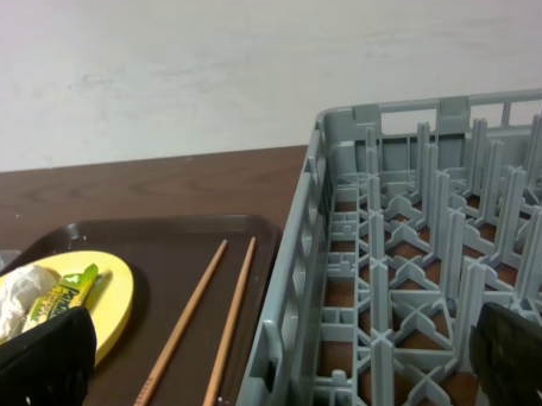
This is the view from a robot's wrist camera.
For this image, determine the depth of pixel 207,375. Report lengths in millimeters. Roughly is fine.
around 279 mm
Checking: how far is pixel 49,150 from my camera right now in millimeters? Roughly is fine.
around 702 mm
Given pixel 238,321 and pixel 20,30, return the one farther from the camera.
pixel 20,30
distance pixel 207,375 and pixel 238,321
Report lengths in millimeters. Roughly is fine.
around 51 mm
Looking at this photo, would you say pixel 351,394 is nearer to the camera than pixel 161,93? Write 1 for yes and 0 for no.
1
Let me know the depth of pixel 112,368. Report lengths in millimeters. Roughly is fine.
around 300 mm
I want to know how far pixel 351,394 is from pixel 20,30. Report lengths in millimeters. Roughly is fine.
around 686 mm
